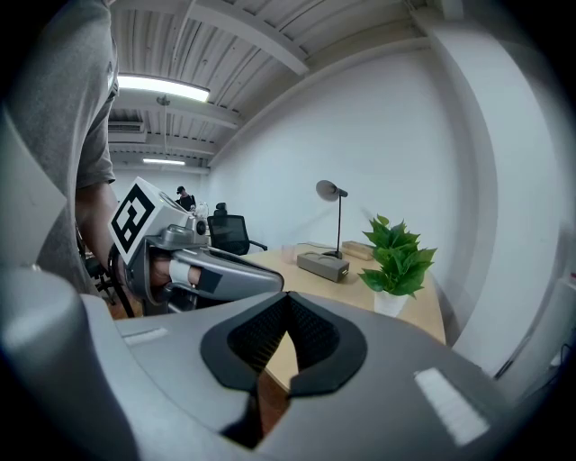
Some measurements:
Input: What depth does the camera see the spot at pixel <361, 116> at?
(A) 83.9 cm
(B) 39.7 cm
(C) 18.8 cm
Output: (A) 83.9 cm
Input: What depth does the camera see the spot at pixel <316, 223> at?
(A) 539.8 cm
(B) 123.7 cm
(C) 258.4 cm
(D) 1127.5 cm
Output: (B) 123.7 cm
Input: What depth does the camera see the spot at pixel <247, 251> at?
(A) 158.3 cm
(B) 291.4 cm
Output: (A) 158.3 cm
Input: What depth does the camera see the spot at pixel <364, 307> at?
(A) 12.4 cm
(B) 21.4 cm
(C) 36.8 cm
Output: (C) 36.8 cm
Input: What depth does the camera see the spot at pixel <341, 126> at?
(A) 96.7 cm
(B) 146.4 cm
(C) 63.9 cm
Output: (A) 96.7 cm
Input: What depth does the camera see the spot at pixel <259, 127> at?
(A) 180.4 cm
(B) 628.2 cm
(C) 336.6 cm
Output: (A) 180.4 cm
